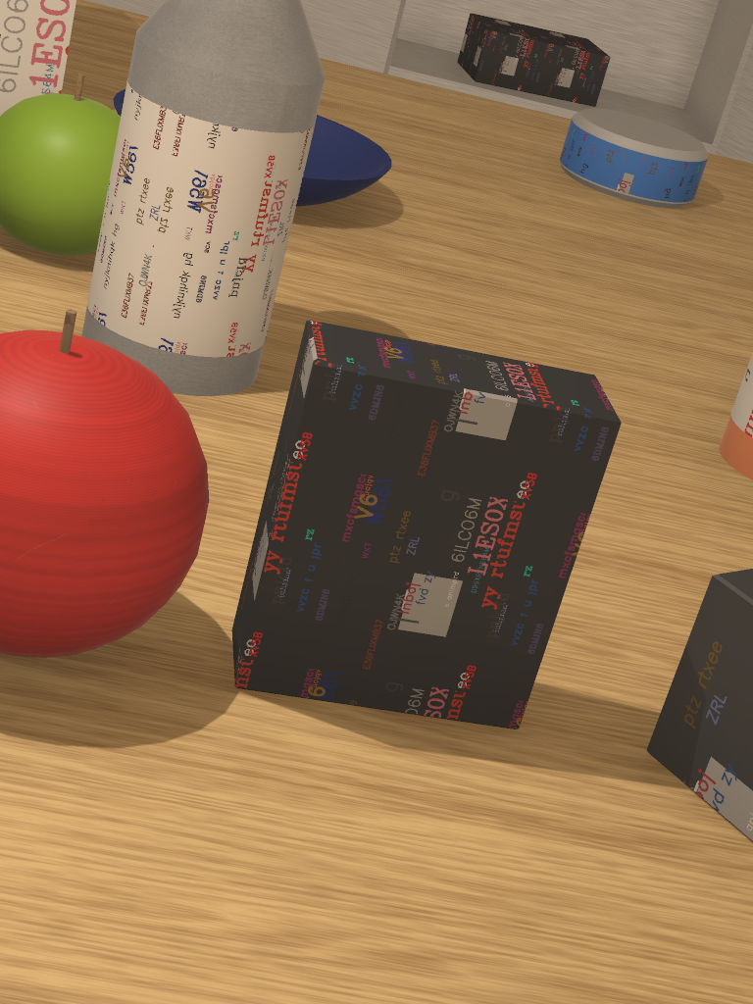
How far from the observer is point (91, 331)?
59.3cm

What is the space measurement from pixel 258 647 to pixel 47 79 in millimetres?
459

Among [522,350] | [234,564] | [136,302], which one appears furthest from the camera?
[522,350]

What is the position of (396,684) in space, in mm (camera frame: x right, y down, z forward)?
(5, 47, 435)

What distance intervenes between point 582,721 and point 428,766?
0.057m

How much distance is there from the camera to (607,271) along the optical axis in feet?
2.803

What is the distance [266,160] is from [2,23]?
0.279 meters

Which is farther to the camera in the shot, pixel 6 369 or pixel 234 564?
pixel 234 564

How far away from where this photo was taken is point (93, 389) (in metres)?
0.391

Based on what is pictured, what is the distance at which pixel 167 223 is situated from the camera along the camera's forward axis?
1.841 feet

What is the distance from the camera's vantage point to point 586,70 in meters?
1.997

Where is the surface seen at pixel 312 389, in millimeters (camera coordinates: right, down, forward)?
(-15, -26, 395)

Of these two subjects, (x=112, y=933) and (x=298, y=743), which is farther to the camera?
(x=298, y=743)

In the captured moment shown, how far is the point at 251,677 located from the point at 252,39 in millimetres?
223

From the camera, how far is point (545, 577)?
0.425 metres

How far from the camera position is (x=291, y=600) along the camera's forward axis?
1.378 feet

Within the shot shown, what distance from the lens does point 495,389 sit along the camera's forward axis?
0.404m
